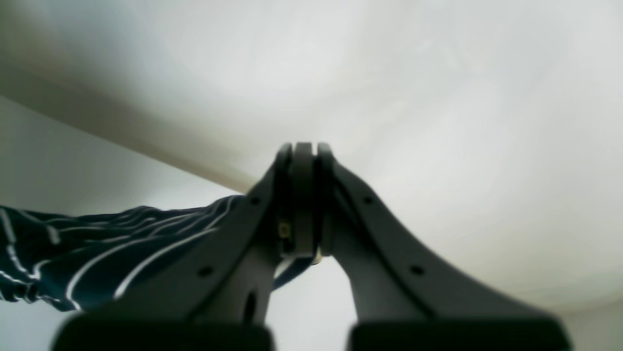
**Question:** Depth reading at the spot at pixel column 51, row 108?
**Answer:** The depth is 53.9 cm.

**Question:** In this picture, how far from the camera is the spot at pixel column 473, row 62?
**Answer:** Maybe 35.0 cm.

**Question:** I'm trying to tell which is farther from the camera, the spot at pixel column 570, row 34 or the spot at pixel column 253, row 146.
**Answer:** Looks like the spot at pixel column 253, row 146.

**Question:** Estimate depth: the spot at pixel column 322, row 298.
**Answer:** The camera is 57.7 cm from the spot at pixel column 322, row 298.

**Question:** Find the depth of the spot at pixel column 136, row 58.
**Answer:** Roughly 46.0 cm from the viewpoint.

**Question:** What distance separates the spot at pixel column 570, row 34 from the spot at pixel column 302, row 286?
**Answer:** About 57.9 cm apart.

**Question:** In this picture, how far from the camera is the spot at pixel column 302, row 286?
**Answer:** Estimated at 57.2 cm.

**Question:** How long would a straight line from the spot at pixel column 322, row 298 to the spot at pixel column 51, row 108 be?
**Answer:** Straight line: 68.9 cm.

